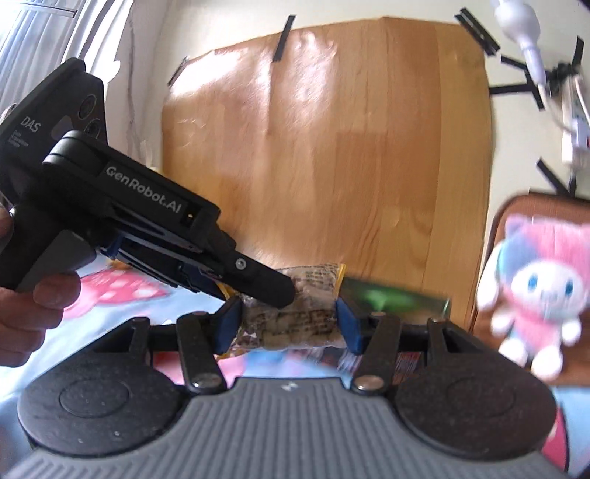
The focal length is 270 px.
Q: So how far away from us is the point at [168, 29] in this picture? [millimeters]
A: The point at [168, 29] sits about 631 millimeters away.
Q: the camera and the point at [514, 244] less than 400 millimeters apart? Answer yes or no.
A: yes
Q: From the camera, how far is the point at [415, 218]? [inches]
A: About 15.4 inches.
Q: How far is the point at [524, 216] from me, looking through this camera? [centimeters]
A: Approximately 25.9 centimeters.
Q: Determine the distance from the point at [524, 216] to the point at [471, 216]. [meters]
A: approx 0.094 meters
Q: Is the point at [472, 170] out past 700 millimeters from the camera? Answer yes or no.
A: no
